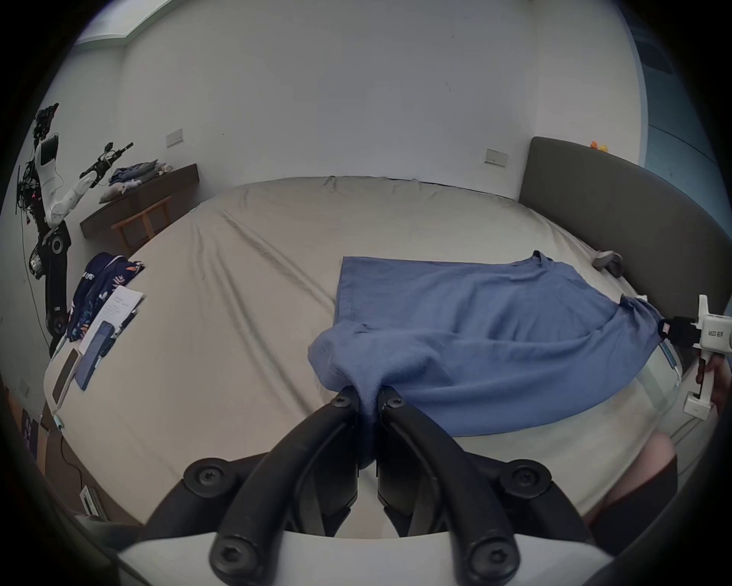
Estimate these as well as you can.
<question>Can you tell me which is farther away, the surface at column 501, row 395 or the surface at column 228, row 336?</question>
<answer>the surface at column 228, row 336</answer>
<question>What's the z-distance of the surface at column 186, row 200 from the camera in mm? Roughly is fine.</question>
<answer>roughly 1085 mm</answer>
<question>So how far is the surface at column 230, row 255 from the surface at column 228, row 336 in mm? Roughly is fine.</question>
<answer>roughly 255 mm</answer>
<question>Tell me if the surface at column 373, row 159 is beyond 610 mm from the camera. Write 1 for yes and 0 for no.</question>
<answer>1</answer>
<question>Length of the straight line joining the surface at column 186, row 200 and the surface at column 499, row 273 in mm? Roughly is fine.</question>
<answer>roughly 1796 mm</answer>
